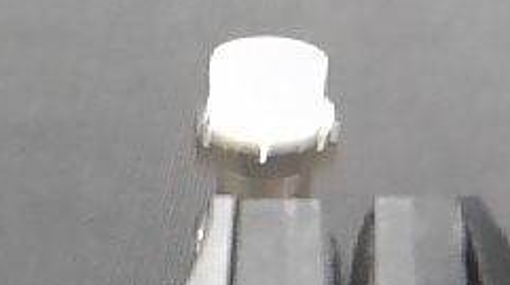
**Question:** Jaw opening for the white-capped valve? (Unit: centimetres)
**Answer:** About 4.1 centimetres.

**Question:** I'd like the distance from the camera to the white-capped valve. (Unit: centimetres)
**Answer:** About 34.6 centimetres.

